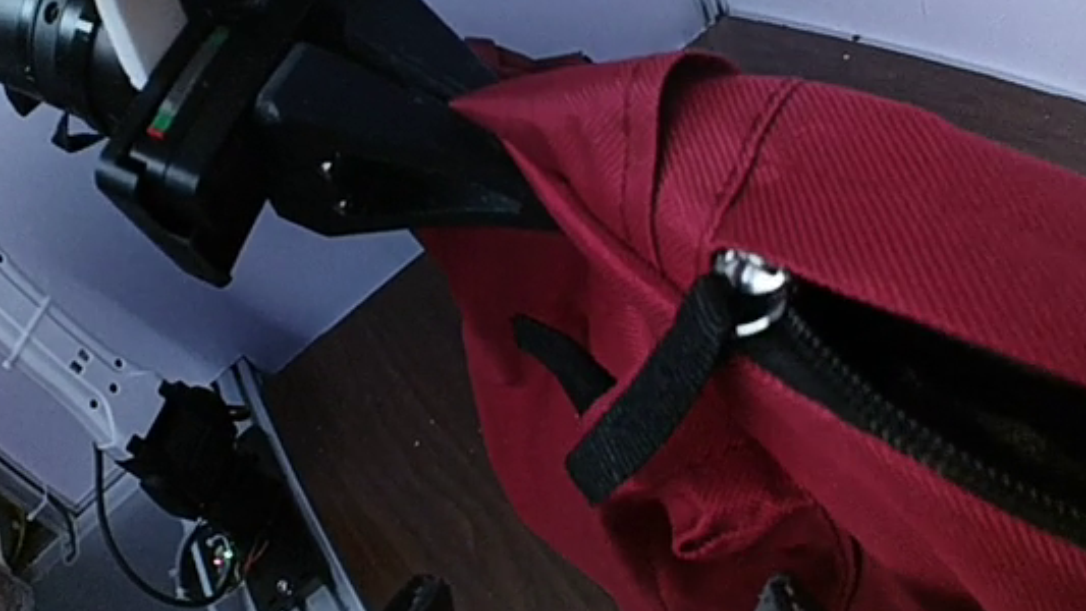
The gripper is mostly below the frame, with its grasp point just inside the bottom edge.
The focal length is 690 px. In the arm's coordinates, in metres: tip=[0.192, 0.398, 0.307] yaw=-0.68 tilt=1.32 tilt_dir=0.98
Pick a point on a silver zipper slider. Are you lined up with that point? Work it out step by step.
Silver zipper slider: pixel (767, 284)
Going straight down, the gripper lands: below the picture
Offset right in the picture ≈ 0.035 m
Offset up in the picture ≈ 0.027 m
Picture right, in the arm's axes = (cos(yaw), sin(yaw)) = (cos(-0.68), sin(-0.68)) = (0.778, -0.629)
Picture up, in the arm's axes = (-sin(yaw), cos(yaw)) = (0.629, 0.778)
Move = offset right × picture right + offset up × picture up = 0.035 × (0.778, -0.629) + 0.027 × (0.629, 0.778) = (0.044, -0.001) m
New position = tip + move = (0.192, 0.398) + (0.044, -0.001) = (0.236, 0.397) m
Length of the move = √(0.044² + (-0.001)²) = 0.044 m
Lined up (within 0.02 m)? 0.044 ≥ 0.02, so no
